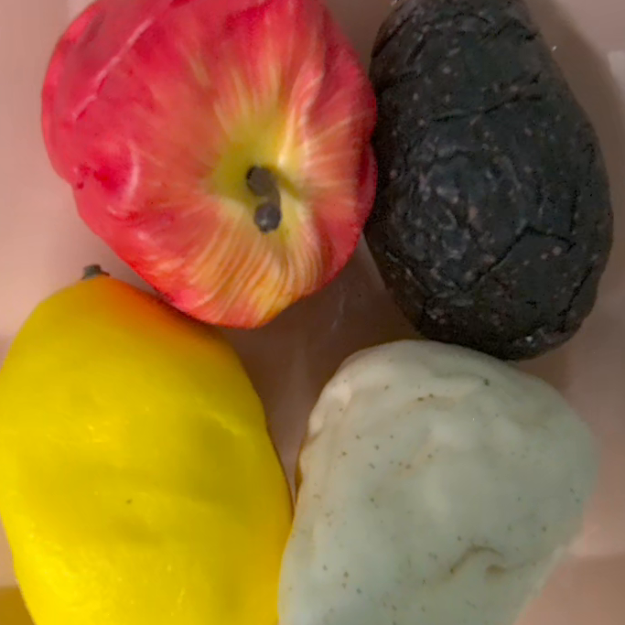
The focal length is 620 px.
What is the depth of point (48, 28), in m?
0.142
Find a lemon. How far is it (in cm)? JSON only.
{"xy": [140, 487], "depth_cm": 11.1}
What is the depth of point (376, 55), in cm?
13.1
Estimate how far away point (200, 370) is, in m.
0.121
